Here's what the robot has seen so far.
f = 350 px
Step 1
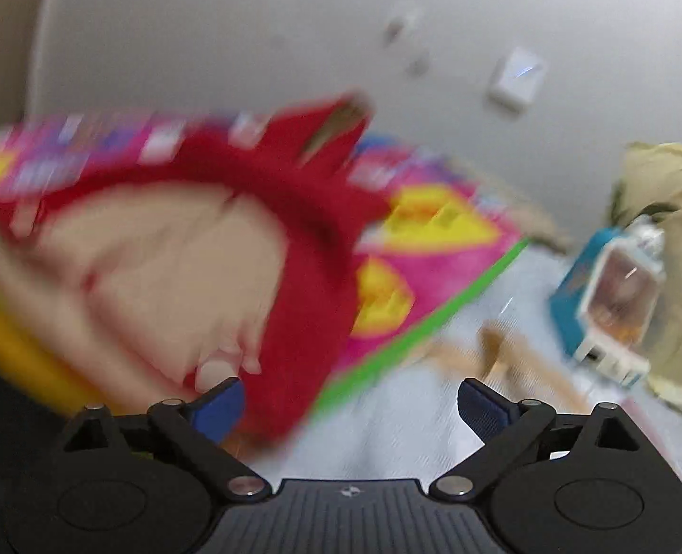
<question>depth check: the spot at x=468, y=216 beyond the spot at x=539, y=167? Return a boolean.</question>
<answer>false</answer>
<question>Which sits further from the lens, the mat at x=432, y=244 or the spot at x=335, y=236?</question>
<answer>the mat at x=432, y=244</answer>
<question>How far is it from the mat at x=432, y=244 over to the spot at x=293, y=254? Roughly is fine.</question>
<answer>226 millimetres</answer>
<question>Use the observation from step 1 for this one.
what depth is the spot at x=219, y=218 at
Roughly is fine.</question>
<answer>375 millimetres</answer>
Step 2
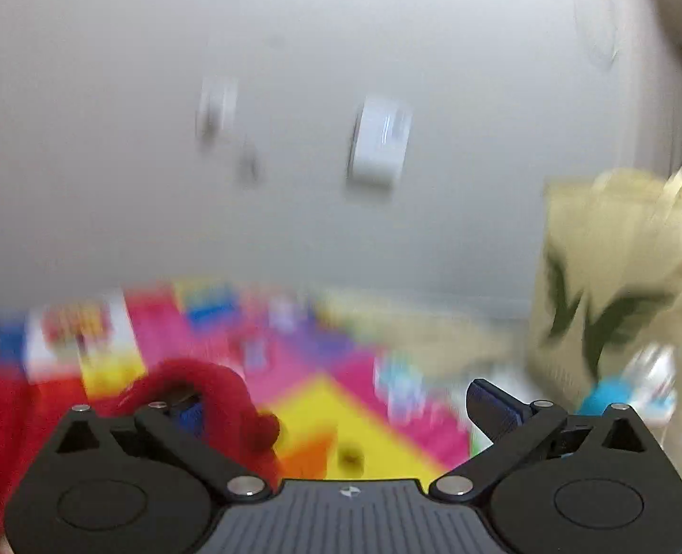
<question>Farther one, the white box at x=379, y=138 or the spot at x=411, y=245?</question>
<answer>the spot at x=411, y=245</answer>
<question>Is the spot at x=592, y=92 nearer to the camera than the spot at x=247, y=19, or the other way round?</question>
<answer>the spot at x=247, y=19</answer>
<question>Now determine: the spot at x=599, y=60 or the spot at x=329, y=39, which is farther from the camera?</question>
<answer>the spot at x=599, y=60</answer>
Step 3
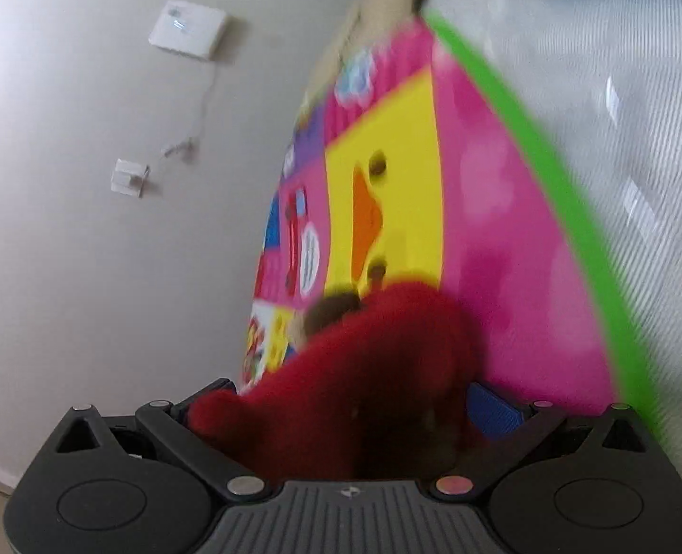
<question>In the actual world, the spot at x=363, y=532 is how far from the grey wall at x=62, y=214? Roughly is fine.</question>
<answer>1120 millimetres</answer>
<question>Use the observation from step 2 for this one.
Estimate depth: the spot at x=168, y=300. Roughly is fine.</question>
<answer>569 millimetres</answer>
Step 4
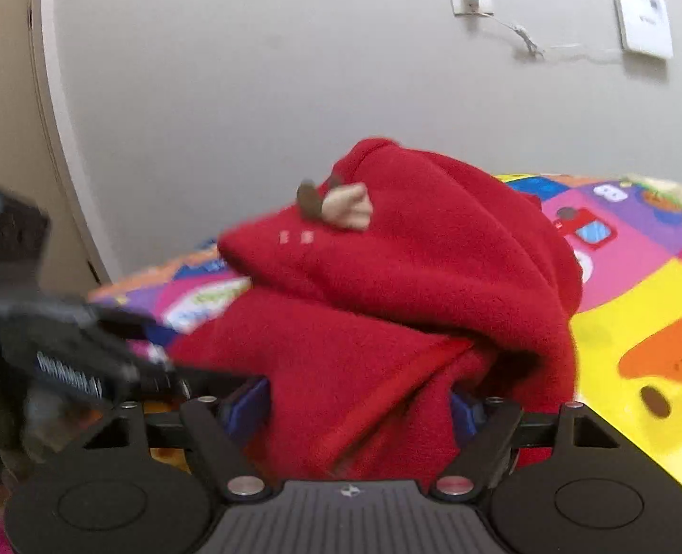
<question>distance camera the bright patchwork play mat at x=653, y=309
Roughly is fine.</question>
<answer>213 millimetres</answer>
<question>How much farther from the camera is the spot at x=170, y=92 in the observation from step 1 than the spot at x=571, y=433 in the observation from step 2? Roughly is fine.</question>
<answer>992 millimetres</answer>
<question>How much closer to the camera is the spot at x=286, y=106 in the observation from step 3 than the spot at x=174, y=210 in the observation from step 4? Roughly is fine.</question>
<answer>247 millimetres</answer>
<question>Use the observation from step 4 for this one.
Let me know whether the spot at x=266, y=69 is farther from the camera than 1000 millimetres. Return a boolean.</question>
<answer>false</answer>
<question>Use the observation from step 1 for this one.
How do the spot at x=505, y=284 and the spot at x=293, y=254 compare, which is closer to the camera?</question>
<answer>the spot at x=293, y=254</answer>
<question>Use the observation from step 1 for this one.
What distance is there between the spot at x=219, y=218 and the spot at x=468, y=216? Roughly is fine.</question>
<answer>427 millimetres</answer>
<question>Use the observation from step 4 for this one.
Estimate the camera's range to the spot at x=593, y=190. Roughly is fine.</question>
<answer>386 millimetres</answer>
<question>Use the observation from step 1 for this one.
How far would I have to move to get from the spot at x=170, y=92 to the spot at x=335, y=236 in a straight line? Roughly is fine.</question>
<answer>1122 millimetres</answer>
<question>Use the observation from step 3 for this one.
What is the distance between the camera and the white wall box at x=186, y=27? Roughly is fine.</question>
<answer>683 millimetres</answer>
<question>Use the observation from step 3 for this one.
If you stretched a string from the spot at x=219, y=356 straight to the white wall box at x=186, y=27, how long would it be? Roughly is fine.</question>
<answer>951 millimetres</answer>
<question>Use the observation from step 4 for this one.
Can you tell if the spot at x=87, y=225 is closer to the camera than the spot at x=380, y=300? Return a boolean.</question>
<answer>false</answer>
